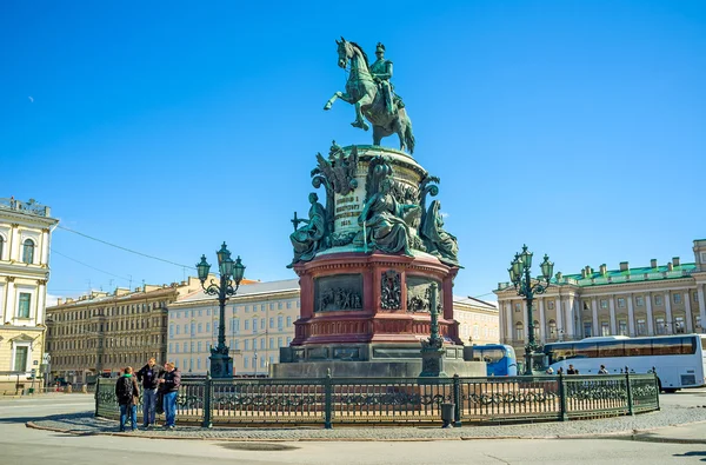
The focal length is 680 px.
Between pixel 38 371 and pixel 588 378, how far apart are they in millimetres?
58237

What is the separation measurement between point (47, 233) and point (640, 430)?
6242 cm

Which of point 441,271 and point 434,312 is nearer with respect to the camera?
point 434,312

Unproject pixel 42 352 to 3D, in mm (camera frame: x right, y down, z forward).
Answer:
(-29693, 11494, 64812)

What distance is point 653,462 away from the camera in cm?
1176

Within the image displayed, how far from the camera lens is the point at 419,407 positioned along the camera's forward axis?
17641 mm

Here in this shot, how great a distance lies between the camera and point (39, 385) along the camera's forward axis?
63.0 meters

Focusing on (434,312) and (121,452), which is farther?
(434,312)

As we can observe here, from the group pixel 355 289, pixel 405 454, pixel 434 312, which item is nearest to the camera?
pixel 405 454

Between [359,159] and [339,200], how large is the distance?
6.38 ft

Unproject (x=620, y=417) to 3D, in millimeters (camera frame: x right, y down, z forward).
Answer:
(8022, 5536, 20281)

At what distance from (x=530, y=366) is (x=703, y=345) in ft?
77.5

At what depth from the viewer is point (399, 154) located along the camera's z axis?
1100 inches

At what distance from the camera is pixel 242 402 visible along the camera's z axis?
1812 cm

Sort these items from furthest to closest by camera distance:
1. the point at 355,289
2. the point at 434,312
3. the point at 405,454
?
the point at 355,289 → the point at 434,312 → the point at 405,454

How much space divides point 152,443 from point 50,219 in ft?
187

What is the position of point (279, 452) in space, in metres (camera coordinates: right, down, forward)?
(-1.46, 4.36, 13.41)

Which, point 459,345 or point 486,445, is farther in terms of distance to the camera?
point 459,345

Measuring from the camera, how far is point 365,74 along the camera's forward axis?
94.7 feet

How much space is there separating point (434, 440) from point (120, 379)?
341 inches

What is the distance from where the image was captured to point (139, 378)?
65.0ft

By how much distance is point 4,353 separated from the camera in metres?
60.9

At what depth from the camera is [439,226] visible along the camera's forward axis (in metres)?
29.0
